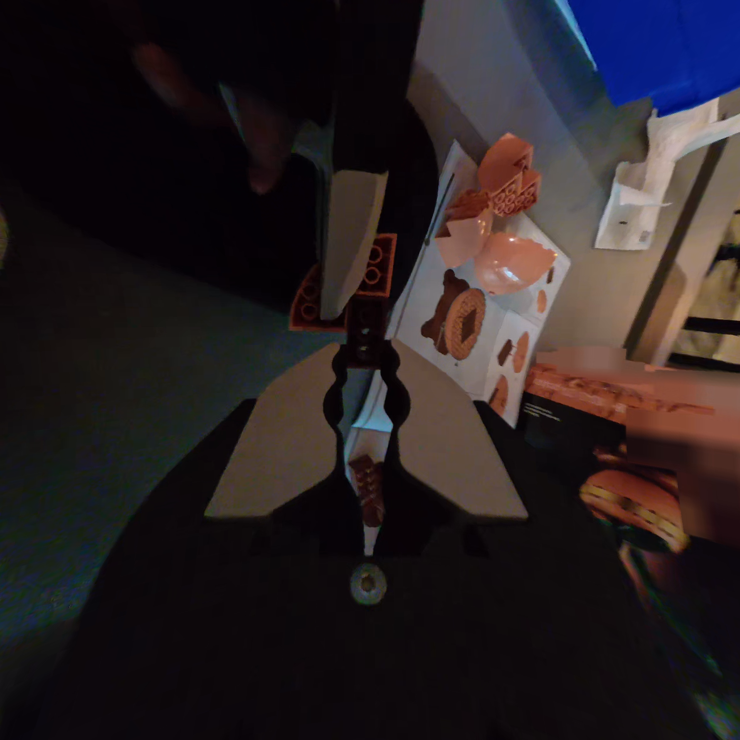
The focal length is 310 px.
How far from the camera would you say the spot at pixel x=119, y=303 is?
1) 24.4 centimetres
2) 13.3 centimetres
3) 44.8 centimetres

2)

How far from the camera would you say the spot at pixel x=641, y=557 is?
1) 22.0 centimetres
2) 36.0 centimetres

1)

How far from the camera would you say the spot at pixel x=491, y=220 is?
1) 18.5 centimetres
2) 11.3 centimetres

1)

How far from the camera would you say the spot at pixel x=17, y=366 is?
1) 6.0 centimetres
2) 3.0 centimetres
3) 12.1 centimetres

3)

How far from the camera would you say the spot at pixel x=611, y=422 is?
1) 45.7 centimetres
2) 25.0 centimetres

2)

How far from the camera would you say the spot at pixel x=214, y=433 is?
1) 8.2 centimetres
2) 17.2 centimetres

1)

